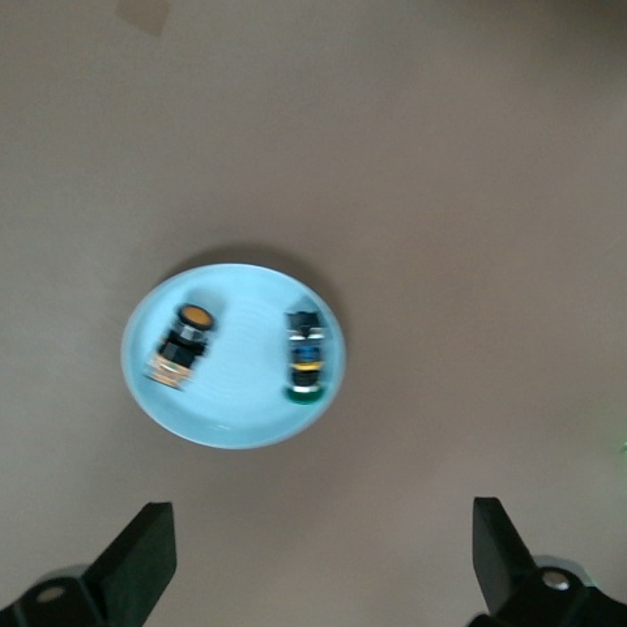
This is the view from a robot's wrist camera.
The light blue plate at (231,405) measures 187 millimeters across.
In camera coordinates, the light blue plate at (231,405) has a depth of 479 millimeters.
